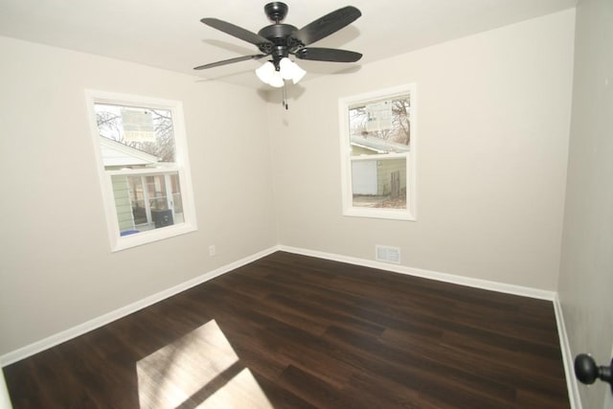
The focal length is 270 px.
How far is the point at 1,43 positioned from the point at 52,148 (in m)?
0.79

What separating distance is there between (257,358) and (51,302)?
185 centimetres

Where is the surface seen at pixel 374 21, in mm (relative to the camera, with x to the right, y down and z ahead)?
(557, -1488, 2225)

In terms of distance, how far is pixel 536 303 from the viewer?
8.26 ft

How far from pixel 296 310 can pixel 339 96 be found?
8.50ft

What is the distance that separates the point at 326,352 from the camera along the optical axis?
6.72 feet

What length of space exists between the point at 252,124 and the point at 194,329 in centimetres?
278

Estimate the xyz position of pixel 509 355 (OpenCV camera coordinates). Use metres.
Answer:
(1.41, 1.06, 1.91)

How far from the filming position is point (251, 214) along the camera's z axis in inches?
159

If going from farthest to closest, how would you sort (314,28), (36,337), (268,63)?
(36,337)
(268,63)
(314,28)

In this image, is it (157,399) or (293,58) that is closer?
(157,399)

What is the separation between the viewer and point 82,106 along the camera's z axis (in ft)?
8.00

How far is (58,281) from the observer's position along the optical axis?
2.36 m

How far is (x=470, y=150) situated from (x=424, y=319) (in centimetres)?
168

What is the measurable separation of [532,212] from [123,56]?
408 cm

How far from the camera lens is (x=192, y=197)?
3297 millimetres

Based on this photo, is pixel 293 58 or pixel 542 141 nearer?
pixel 542 141

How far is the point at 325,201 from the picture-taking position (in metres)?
3.87

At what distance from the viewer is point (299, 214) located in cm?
416

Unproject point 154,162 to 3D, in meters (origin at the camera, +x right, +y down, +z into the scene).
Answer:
(-1.70, -0.47, 3.05)

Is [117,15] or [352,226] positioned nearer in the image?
[117,15]

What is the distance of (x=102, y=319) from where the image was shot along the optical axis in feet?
8.51

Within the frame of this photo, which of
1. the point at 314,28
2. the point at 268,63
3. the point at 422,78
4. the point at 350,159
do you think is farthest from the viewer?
the point at 350,159
